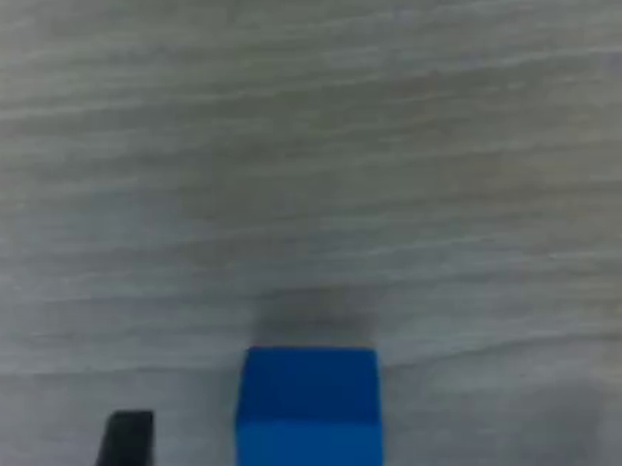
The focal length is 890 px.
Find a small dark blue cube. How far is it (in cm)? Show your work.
Pixel: (310, 406)
Opposite edges: (237, 408), (380, 408)
Apparent size = 380 - 237 = 143 px
Physical size ≈ 2.5 cm
Distance from the camera = focal length * physical size / apparent size = 890 * 2.5 / 143 = 15.6 cm
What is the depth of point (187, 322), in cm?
17.9
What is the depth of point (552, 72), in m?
0.157
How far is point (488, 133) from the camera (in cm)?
16.2
